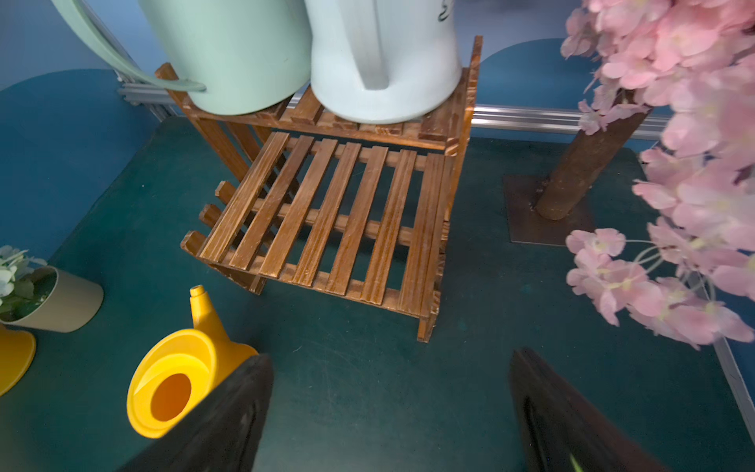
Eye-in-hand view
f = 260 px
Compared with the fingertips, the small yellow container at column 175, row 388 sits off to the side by 24 cm left.
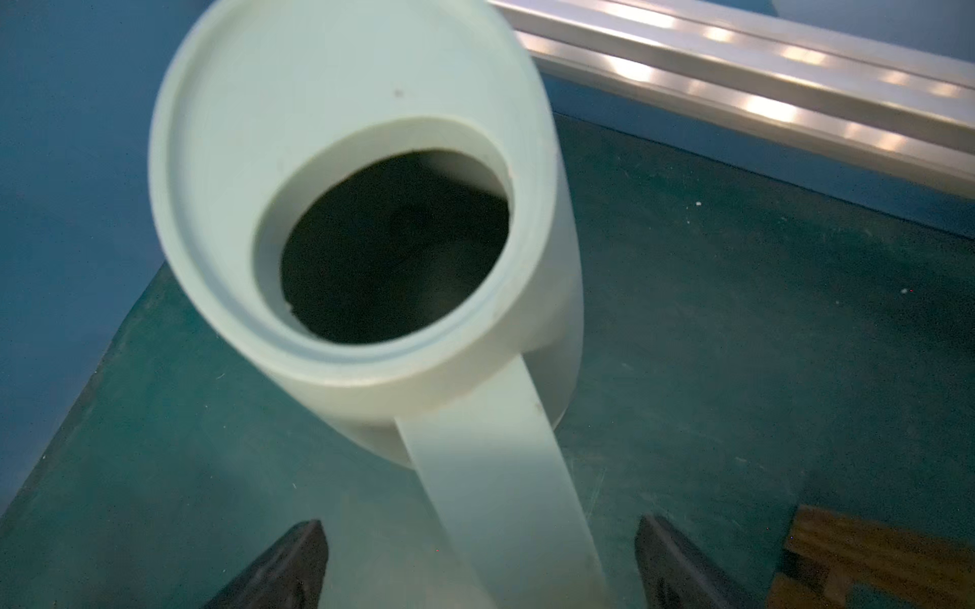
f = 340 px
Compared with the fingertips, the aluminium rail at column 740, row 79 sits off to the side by 14 cm right.
